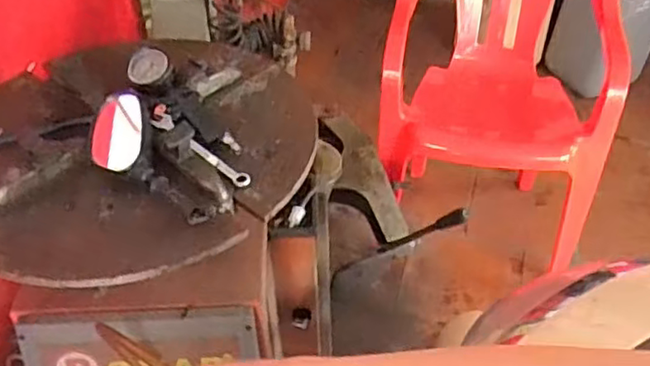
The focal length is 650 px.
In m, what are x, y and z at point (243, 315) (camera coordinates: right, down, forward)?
(-0.121, 0.197, 0.959)

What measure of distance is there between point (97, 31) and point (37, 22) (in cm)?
20.7

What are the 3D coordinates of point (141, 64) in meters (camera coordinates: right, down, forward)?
(-0.268, -0.174, 0.948)

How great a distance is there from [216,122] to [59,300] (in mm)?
336

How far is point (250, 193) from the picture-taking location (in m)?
0.84

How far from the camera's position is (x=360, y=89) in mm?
2281

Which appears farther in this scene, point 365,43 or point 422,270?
point 365,43

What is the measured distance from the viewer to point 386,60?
1426 mm

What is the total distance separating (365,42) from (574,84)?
2.667 ft

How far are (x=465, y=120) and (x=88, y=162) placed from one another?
1.17 m

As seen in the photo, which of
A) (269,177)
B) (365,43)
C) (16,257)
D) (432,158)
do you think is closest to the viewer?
(16,257)

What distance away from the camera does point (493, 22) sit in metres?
1.63

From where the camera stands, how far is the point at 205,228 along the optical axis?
81.2 cm

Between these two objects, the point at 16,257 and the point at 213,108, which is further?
the point at 213,108

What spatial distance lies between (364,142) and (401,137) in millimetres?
91

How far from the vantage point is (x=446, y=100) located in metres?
1.76

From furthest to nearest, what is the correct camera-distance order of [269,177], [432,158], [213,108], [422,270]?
[432,158]
[422,270]
[213,108]
[269,177]

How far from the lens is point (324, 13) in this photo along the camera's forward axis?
101.37 inches

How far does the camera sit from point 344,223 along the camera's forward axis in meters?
1.82

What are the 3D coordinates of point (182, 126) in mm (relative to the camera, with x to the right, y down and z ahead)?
(-188, -75, 852)

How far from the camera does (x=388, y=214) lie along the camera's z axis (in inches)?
53.44

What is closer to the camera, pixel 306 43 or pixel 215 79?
pixel 215 79

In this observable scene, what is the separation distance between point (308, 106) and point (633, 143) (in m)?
1.46
